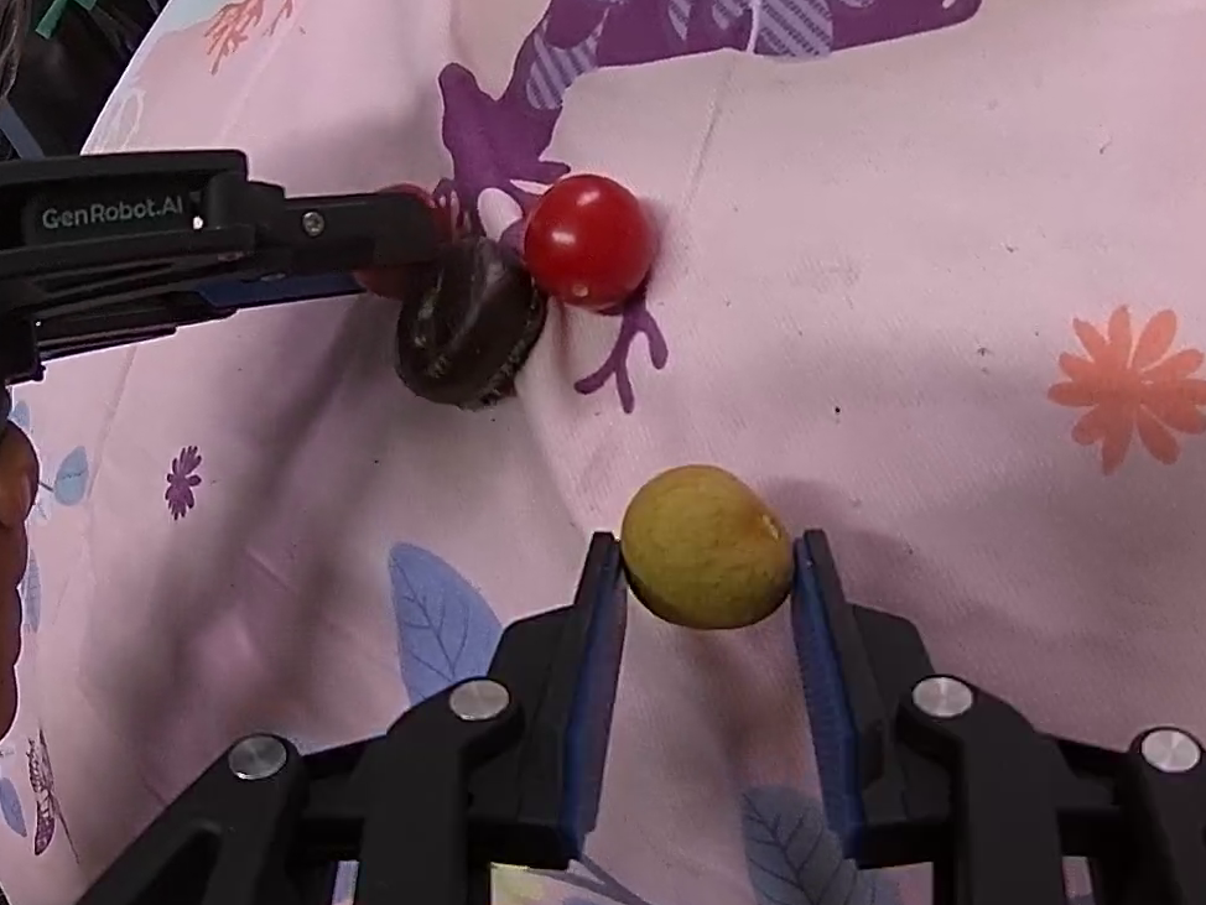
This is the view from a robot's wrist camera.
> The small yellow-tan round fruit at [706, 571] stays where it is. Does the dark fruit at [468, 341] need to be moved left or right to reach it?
Right.
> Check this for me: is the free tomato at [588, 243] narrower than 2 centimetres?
No.
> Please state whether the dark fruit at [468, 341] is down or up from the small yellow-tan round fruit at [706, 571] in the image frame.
Up.
